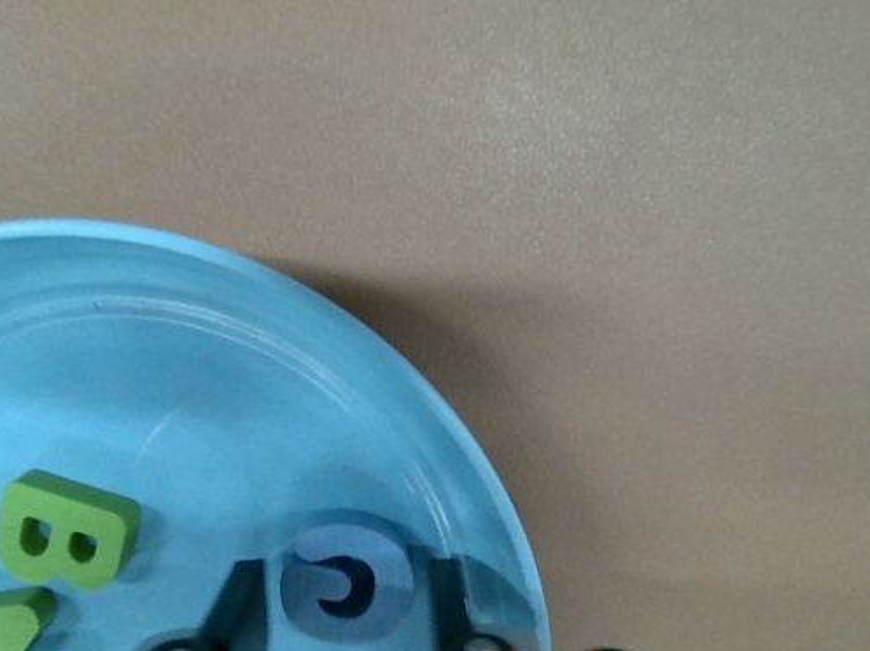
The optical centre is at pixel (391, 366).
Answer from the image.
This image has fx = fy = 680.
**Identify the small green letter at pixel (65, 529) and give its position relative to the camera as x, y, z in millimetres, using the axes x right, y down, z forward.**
[-76, 38, 158]

